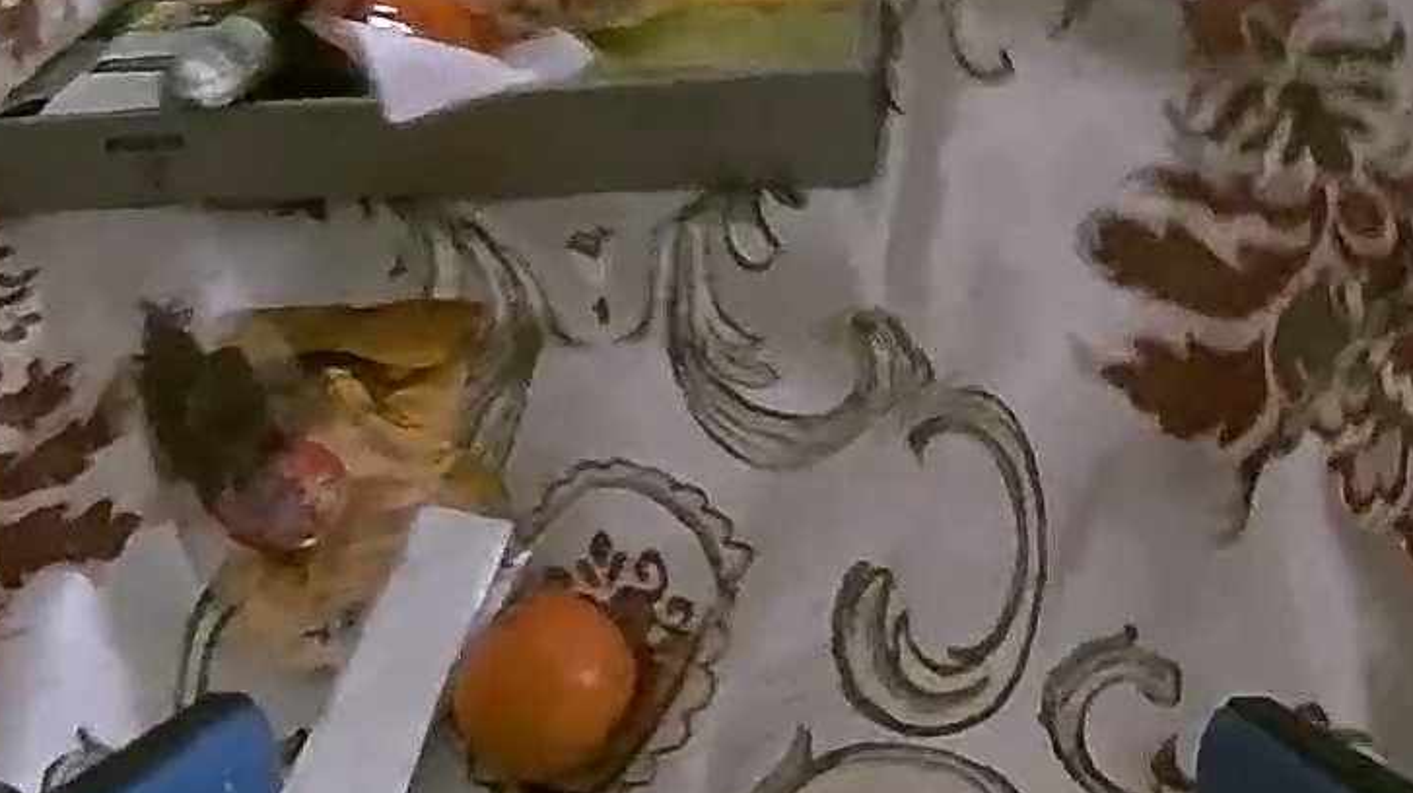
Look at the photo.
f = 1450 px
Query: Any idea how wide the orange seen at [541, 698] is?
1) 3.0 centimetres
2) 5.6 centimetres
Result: 1
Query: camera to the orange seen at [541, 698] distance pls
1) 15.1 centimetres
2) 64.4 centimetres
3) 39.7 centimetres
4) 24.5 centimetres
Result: 4
